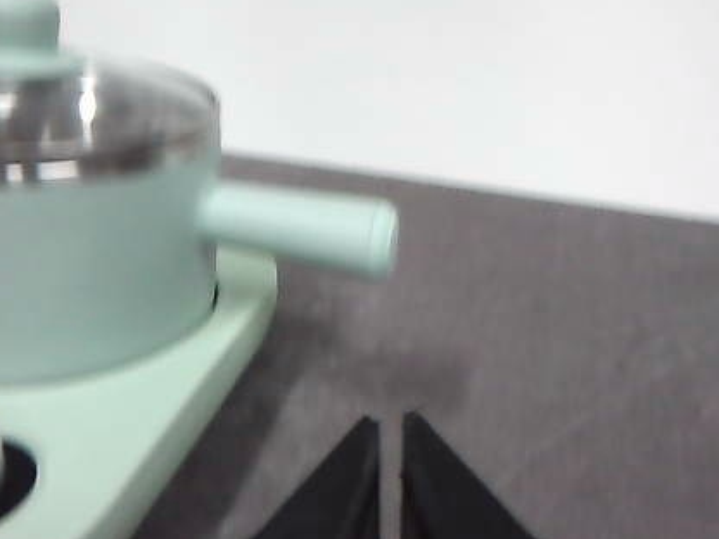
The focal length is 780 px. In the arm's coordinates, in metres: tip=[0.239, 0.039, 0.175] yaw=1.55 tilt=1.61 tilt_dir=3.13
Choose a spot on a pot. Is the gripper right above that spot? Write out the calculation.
Pot: at (30, 206)
Spot straight below the gripper: below the image
Offset right in the image ~ -0.124 m
Offset up in the image ~ 0.153 m
Image right, in the arm's axes = (cos(yaw), sin(yaw)) = (cos(1.55), sin(1.55)) = (0.021, 1.000)
Image up, in the arm's axes = (-sin(yaw), cos(yaw)) = (-1.000, 0.021)
Move = offset right * image right + offset up * image up = -0.124 * (0.021, 1.000) + 0.153 * (-1.000, 0.021) = (-0.156, -0.121) m
New position = tip + move = (0.239, 0.039) + (-0.156, -0.121) = (0.083, -0.082) m
Length of the move = sqrt((-0.156)**2 + (-0.121)**2) = 0.197 m
Lined up (within 0.02 m)? 0.197 >= 0.02, so no
